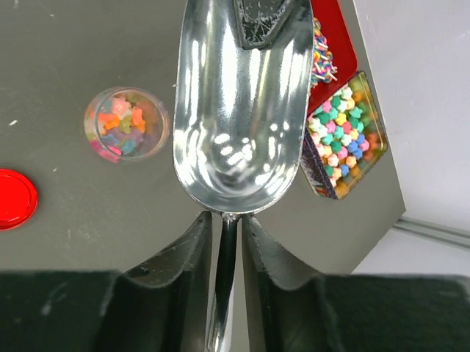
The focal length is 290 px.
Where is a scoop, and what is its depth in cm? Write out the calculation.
Position in the image: (240, 109)
Endpoints: (176, 168), (293, 178)
Size in pixels = √((293 − 176)² + (178 − 168)²) = 117 px
Physical size ≈ 5.4 cm
Distance from the camera = focal length × physical size ÷ size in pixels = 290 × 5.4 ÷ 117 = 13.4 cm
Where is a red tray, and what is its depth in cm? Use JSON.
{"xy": [330, 23], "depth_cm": 46.9}
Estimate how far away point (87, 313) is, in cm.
3.1
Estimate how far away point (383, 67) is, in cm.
56.9
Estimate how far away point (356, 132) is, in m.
0.559
